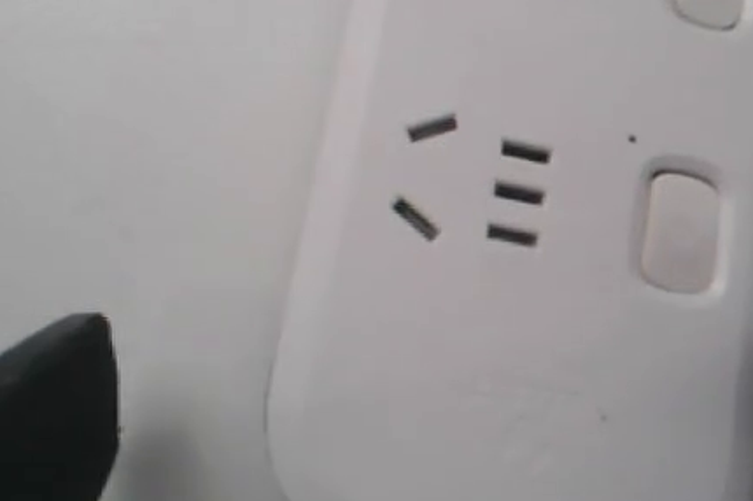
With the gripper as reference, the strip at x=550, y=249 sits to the right.
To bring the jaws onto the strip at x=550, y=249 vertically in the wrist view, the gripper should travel 1.7 cm up.
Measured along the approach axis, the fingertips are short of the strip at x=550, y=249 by 1.4 cm.
